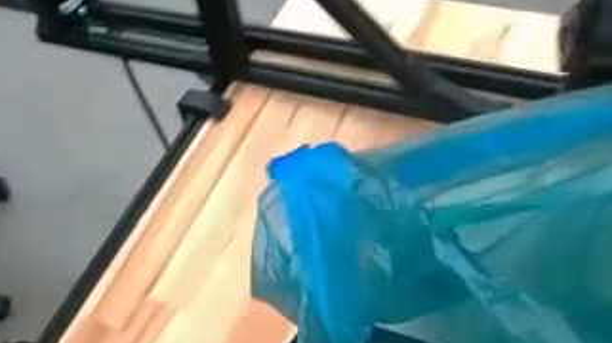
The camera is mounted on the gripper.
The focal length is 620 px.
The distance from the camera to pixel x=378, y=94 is 25.2 inches.
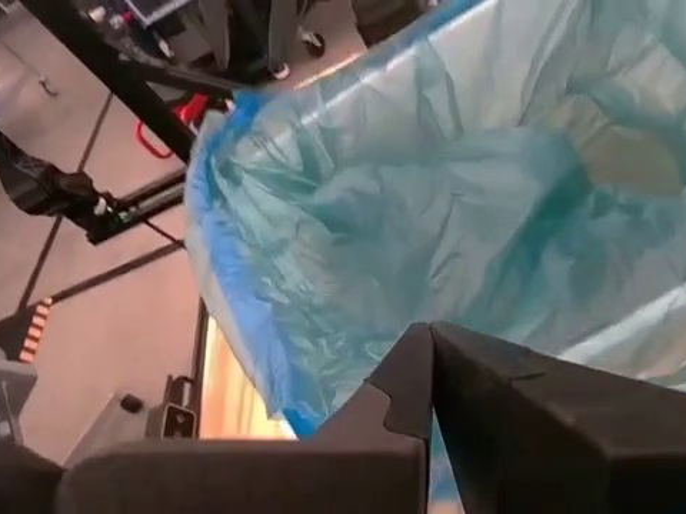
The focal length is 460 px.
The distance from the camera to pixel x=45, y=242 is 111.2 inches.
